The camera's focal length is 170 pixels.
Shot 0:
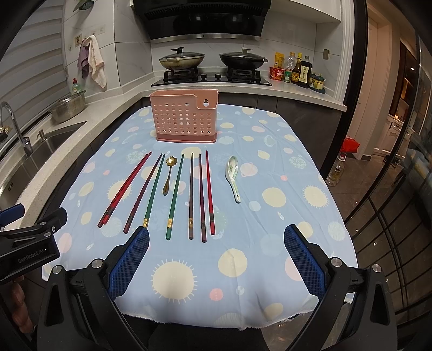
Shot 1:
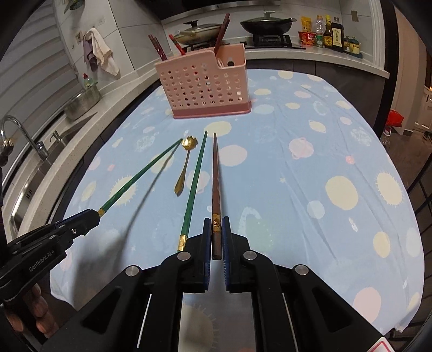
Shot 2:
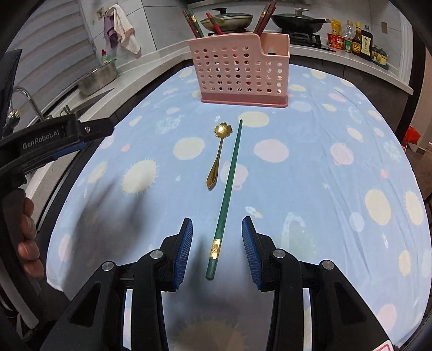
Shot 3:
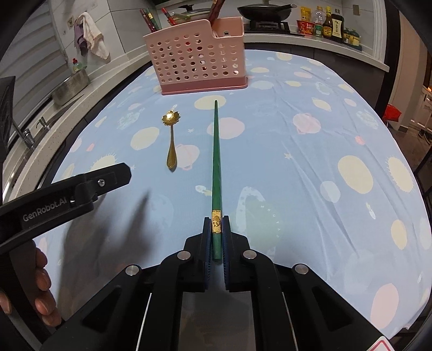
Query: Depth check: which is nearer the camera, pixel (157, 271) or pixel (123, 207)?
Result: Looking at pixel (157, 271) and pixel (123, 207), the camera sits closer to pixel (157, 271).
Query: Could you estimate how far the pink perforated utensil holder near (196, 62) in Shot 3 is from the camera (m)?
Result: The range from the camera to the pink perforated utensil holder near (196, 62) in Shot 3 is 0.245 m.
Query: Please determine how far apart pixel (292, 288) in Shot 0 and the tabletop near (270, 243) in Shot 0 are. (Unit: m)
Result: The tabletop near (270, 243) in Shot 0 lies at a distance from pixel (292, 288) in Shot 0 of about 0.088 m.
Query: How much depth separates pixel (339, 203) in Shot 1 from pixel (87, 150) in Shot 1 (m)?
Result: The depth gap between pixel (339, 203) in Shot 1 and the farther pixel (87, 150) in Shot 1 is 0.216 m.
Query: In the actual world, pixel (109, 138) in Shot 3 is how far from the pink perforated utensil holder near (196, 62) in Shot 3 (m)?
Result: In the real scene, pixel (109, 138) in Shot 3 and the pink perforated utensil holder near (196, 62) in Shot 3 are separated by 0.209 m, point to point.
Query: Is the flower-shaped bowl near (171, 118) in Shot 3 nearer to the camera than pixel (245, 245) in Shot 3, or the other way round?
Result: Of pixel (245, 245) in Shot 3 and the flower-shaped bowl near (171, 118) in Shot 3, nearest the camera position is pixel (245, 245) in Shot 3.
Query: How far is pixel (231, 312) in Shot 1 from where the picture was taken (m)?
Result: Along the camera's viewing axis, pixel (231, 312) in Shot 1 is 0.125 m out.
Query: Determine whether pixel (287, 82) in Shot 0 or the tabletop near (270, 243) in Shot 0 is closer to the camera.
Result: Weighing pixel (287, 82) in Shot 0 against the tabletop near (270, 243) in Shot 0 for camera distance, the nearer is the tabletop near (270, 243) in Shot 0.
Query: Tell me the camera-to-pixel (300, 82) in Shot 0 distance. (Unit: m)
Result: Looking through the camera, pixel (300, 82) in Shot 0 is about 0.998 m away.
